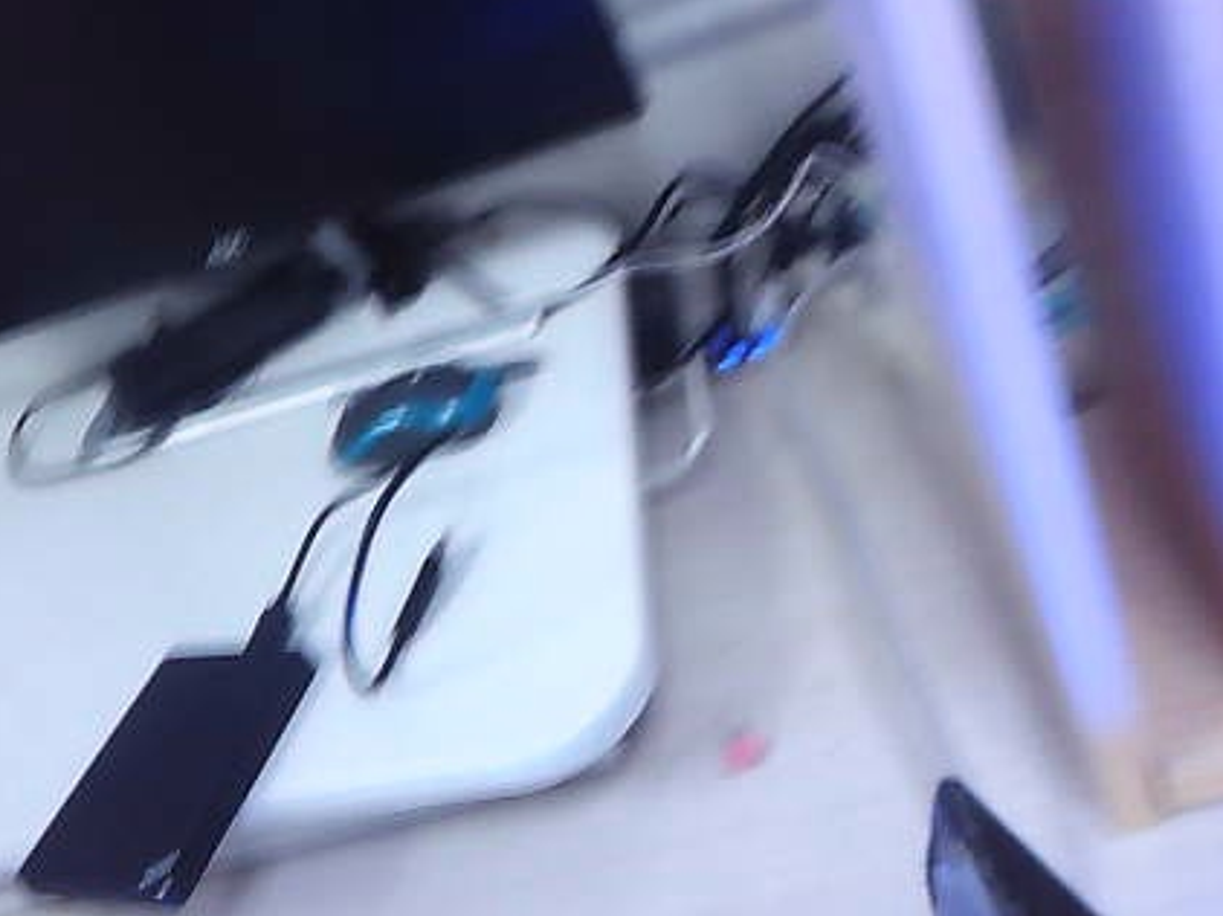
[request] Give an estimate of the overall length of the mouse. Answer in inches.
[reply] 4.5
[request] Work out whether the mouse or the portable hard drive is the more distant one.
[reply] mouse
